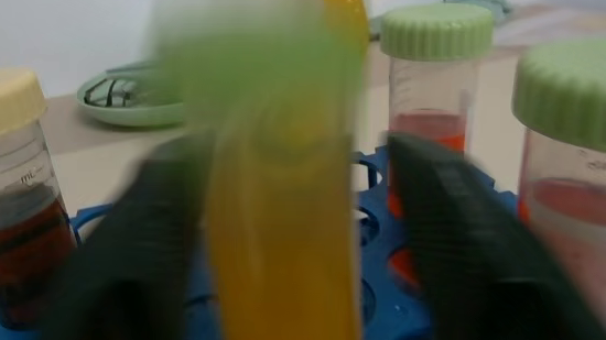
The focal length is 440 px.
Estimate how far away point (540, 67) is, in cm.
9.0
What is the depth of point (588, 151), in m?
0.081
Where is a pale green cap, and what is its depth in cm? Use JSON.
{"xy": [433, 32], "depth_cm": 12.8}
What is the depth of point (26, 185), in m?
0.122
